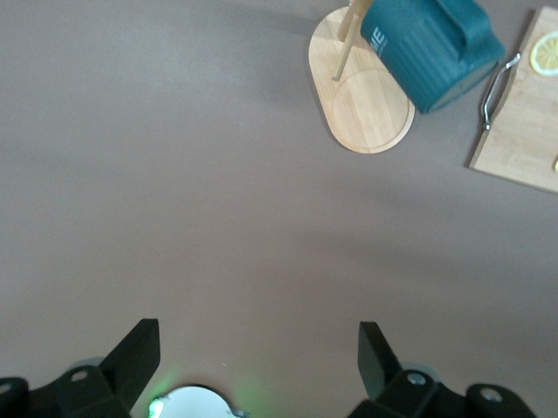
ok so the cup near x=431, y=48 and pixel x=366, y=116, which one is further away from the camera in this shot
Pixel x=366, y=116
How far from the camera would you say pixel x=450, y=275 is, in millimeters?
Approx. 605 mm
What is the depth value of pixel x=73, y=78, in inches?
Approx. 21.2 in
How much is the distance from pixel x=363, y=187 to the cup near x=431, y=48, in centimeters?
Approx. 32.0 cm
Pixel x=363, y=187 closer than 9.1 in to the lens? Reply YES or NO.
NO
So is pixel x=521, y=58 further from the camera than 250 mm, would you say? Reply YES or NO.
YES
